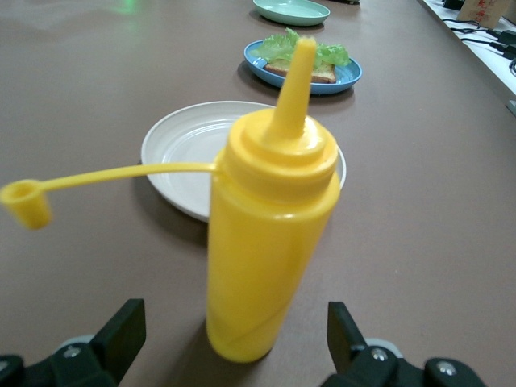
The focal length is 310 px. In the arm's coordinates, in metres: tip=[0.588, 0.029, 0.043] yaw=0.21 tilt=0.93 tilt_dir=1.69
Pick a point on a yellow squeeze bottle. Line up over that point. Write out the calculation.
Yellow squeeze bottle: pixel (276, 189)
Spot straight below the gripper: (239, 308)
Gap right in the image: about 0.006 m
Gap up in the image: about -0.009 m, after correcting for the viewing angle (in raw pixels, the point is above the landing spot)
Image right, in the arm's axes = (cos(yaw), sin(yaw)) = (cos(0.21), sin(0.21)) = (0.978, 0.208)
Image up, in the arm's axes = (-sin(yaw), cos(yaw)) = (-0.208, 0.978)
Move = gap right * image right + gap up * image up = 0.006 * (0.978, 0.208) + (-0.009) * (-0.208, 0.978) = (0.008, -0.008) m
Goal = tip + move = (0.588, 0.029) + (0.008, -0.008) = (0.596, 0.021) m
Distance to move = sqrt(0.008^2 + (-0.008)^2) = 0.011 m
Lined up before moving (within 0.02 m)? 0.011 < 0.02, so yes
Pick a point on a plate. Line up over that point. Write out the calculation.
Plate: pixel (192, 133)
Spot straight below the gripper: (239, 308)
Gap right in the image: about -0.056 m
Gap up in the image: about 0.222 m
Image right, in the arm's axes = (cos(yaw), sin(yaw)) = (cos(0.21), sin(0.21)) = (0.978, 0.208)
Image up, in the arm's axes = (-sin(yaw), cos(yaw)) = (-0.208, 0.978)
Move = gap right * image right + gap up * image up = -0.056 * (0.978, 0.208) + 0.222 * (-0.208, 0.978) = (-0.101, 0.205) m
Goal = tip + move = (0.588, 0.029) + (-0.101, 0.205) = (0.487, 0.234) m
Distance to move = sqrt((-0.101)^2 + 0.205^2) = 0.229 m
Lined up before moving (within 0.02 m)? 0.229 >= 0.02, so no
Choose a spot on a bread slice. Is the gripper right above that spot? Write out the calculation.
Bread slice: pixel (325, 74)
Spot straight below the gripper: (239, 308)
Gap right in the image: about 0.125 m
Gap up in the image: about 0.406 m
Image right, in the arm's axes = (cos(yaw), sin(yaw)) = (cos(0.21), sin(0.21)) = (0.978, 0.208)
Image up, in the arm's axes = (-sin(yaw), cos(yaw)) = (-0.208, 0.978)
Move = gap right * image right + gap up * image up = 0.125 * (0.978, 0.208) + 0.406 * (-0.208, 0.978) = (0.038, 0.423) m
Goal = tip + move = (0.588, 0.029) + (0.038, 0.423) = (0.626, 0.452) m
Distance to move = sqrt(0.038^2 + 0.423^2) = 0.425 m
Lined up (within 0.02 m)? 0.425 >= 0.02, so no
